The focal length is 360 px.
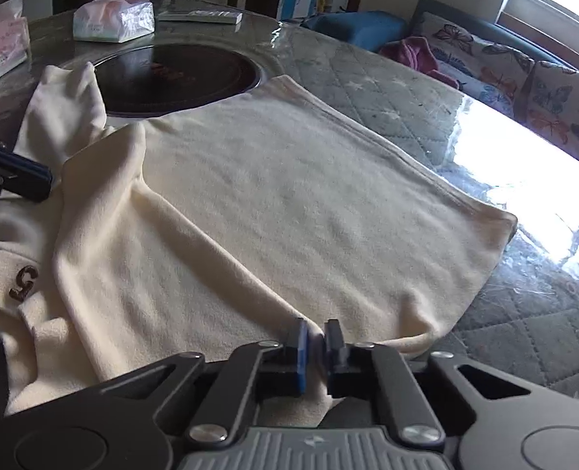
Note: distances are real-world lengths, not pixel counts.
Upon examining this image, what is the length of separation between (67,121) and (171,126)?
11.3 centimetres

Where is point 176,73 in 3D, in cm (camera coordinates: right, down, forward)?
(-14.0, -19.7, 39.4)

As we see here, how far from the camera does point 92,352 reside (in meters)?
0.139

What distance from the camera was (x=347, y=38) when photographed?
1.166m

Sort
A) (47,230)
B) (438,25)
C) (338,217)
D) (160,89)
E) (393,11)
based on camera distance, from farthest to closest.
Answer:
(393,11) → (438,25) → (160,89) → (338,217) → (47,230)

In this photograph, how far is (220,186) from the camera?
9.77 inches

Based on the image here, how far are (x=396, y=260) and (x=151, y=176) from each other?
0.179 m

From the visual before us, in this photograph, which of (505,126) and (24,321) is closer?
(24,321)

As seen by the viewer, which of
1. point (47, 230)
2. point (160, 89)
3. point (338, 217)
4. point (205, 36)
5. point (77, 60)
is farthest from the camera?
point (205, 36)

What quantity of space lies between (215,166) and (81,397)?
21.8 cm

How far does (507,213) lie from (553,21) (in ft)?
7.811

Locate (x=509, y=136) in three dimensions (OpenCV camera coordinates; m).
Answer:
(0.301, -0.140, 0.418)

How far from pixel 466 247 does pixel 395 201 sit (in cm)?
6.4

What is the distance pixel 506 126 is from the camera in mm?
443

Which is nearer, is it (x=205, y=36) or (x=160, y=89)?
(x=160, y=89)

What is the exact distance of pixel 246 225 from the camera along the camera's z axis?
226 millimetres

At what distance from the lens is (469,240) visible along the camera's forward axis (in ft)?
0.806

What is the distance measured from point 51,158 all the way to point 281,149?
0.191m

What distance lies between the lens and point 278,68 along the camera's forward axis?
1.423 ft

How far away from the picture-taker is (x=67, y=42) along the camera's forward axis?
465 millimetres

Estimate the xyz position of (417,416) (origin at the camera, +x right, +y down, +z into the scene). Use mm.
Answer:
(24, 35, 60)

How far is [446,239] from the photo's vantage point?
9.57 inches

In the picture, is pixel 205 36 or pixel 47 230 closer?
pixel 47 230
